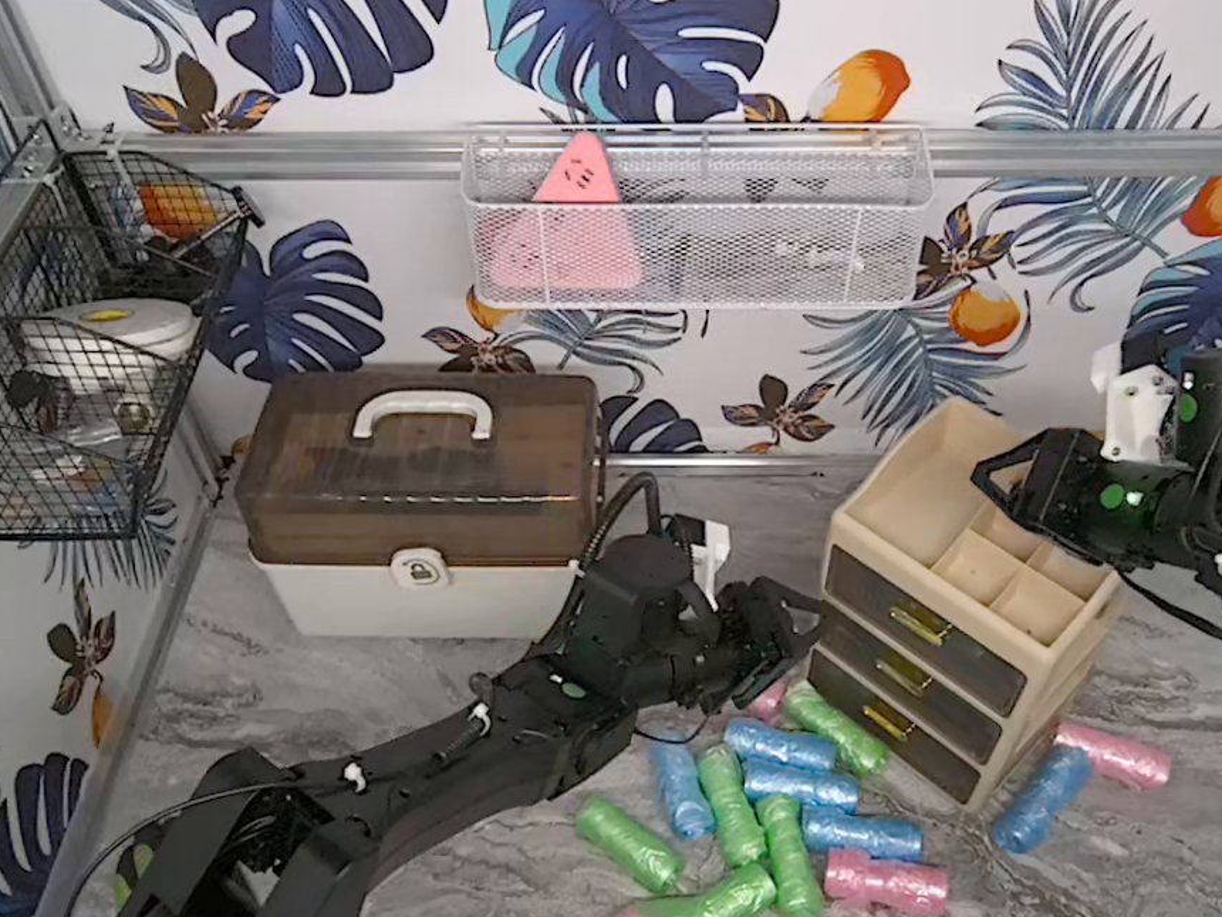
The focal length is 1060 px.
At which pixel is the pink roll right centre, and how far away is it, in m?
(910, 892), 0.887 m
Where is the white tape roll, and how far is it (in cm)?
(134, 334), 82.6 cm
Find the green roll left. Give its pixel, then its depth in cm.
(601, 822), 93.3 cm
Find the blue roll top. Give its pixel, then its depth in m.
(753, 744), 0.968 m
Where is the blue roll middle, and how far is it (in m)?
(813, 779), 0.942 m
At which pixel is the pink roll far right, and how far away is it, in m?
(1126, 761), 0.967 m
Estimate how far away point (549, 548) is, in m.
0.984
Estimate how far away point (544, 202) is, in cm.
92.5
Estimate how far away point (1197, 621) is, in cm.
61.0
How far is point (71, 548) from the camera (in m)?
1.008
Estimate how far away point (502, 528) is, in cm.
97.4
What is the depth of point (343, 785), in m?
0.520
